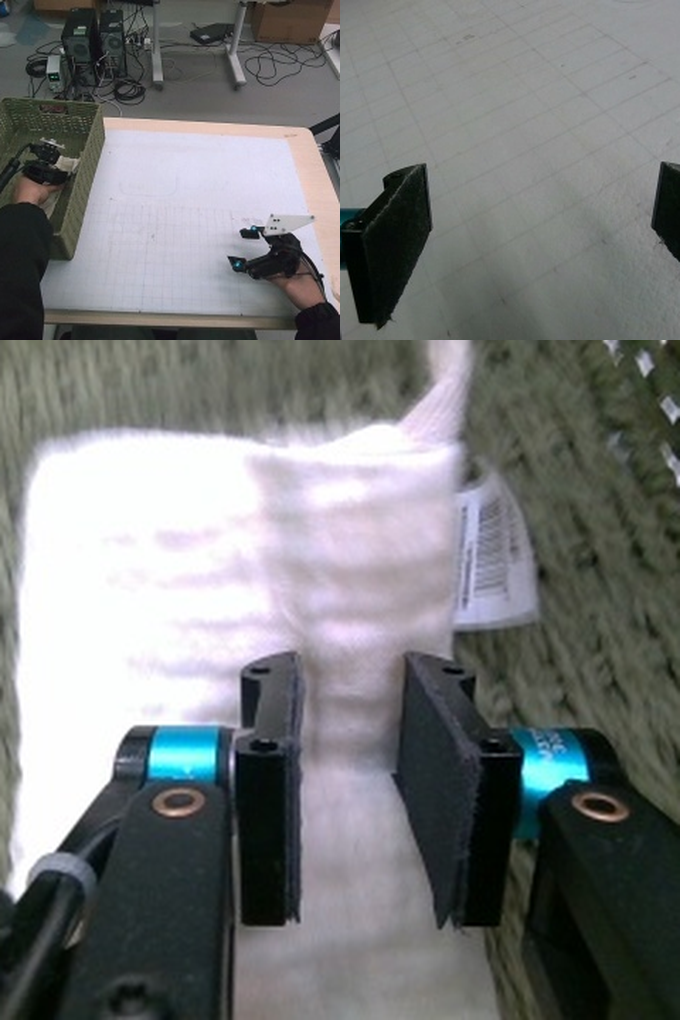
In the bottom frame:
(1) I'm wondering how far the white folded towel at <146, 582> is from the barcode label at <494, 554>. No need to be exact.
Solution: roughly 7 cm
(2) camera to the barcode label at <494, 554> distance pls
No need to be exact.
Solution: 13 cm, roughly.
